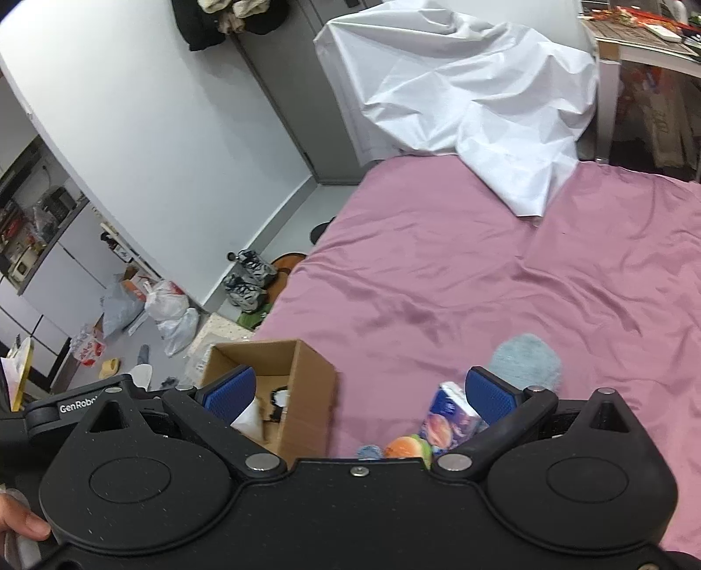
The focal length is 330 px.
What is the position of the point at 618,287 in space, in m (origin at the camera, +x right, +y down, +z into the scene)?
(0.307, -0.001, 0.298)

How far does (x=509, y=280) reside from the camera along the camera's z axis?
38.3 centimetres

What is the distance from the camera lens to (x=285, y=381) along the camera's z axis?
430mm

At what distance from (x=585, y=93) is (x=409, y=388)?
61.4cm

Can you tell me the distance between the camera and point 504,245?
1.378 feet

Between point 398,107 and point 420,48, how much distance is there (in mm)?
197

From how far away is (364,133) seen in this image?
0.806 metres

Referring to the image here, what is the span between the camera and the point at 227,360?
42.2 cm

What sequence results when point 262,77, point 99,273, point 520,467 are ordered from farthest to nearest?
point 99,273
point 262,77
point 520,467

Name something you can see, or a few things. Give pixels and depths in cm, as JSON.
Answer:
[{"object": "purple printed packet", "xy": [451, 415], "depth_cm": 27.1}]

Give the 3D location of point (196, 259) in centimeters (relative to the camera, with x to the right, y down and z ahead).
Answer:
(-70.5, -12.7, 129.3)

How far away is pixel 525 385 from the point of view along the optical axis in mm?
233

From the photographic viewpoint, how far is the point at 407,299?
418 millimetres

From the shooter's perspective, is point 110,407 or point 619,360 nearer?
point 110,407

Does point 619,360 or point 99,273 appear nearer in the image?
point 619,360

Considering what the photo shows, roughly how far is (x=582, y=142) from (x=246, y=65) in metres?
1.418

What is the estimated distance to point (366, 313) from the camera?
17.59 inches

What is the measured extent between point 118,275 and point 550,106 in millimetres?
2373
